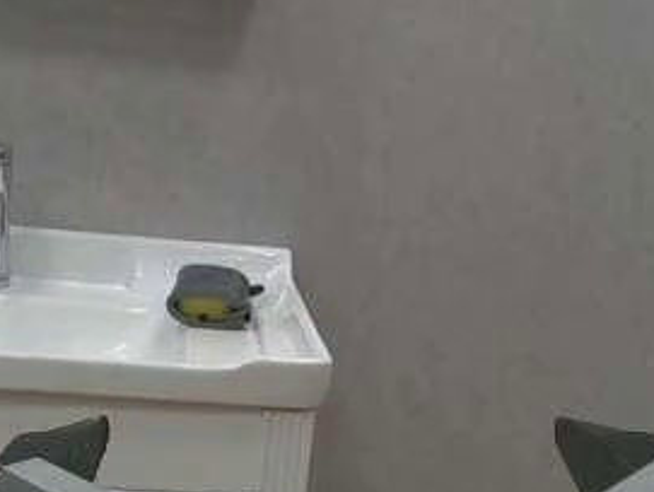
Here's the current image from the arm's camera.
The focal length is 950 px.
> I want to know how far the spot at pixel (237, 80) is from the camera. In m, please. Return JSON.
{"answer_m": 1.31}
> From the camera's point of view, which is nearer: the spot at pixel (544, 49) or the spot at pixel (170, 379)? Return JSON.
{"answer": "spot at pixel (170, 379)"}
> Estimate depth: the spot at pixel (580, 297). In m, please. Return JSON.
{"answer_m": 1.43}
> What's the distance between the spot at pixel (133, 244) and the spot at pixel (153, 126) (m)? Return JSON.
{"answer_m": 0.17}
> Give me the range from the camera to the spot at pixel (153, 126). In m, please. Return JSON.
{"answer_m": 1.31}
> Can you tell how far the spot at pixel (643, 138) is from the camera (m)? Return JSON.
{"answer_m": 1.39}
